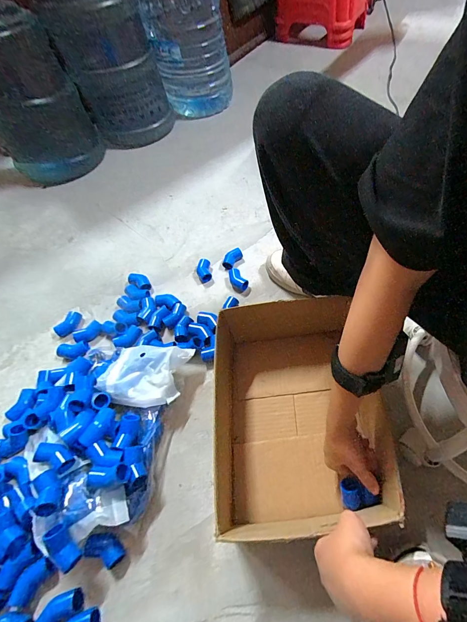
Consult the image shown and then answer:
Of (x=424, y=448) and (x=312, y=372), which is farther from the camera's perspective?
(x=312, y=372)

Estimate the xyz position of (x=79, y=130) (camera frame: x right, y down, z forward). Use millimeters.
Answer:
(-412, -514, 915)

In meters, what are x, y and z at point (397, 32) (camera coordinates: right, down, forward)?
(0.767, -1.301, 1.218)

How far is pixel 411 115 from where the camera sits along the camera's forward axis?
7.87 inches

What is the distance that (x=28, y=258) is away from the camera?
823mm

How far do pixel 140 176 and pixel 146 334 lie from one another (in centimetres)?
54.2

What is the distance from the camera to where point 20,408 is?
61.1cm

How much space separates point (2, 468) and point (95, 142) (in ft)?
2.764

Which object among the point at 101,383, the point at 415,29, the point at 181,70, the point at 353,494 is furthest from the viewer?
the point at 415,29

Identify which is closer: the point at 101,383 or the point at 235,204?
the point at 101,383

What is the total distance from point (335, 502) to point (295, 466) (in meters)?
0.073

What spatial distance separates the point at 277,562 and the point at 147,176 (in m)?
0.941

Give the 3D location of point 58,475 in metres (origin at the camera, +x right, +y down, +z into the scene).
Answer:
(-0.230, 0.223, 0.497)

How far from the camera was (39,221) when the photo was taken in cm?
87.5

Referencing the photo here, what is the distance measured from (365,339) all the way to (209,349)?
0.364 meters

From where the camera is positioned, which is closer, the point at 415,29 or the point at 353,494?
the point at 353,494

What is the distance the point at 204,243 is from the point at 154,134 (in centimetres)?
51.7

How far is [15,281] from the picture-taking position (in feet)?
2.577

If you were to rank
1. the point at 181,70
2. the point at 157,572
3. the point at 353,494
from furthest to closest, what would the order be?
the point at 181,70, the point at 157,572, the point at 353,494

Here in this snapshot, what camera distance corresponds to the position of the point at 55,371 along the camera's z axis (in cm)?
63.4

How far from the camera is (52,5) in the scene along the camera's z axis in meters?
0.657

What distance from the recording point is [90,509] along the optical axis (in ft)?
1.535

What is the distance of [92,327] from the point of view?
0.677 meters
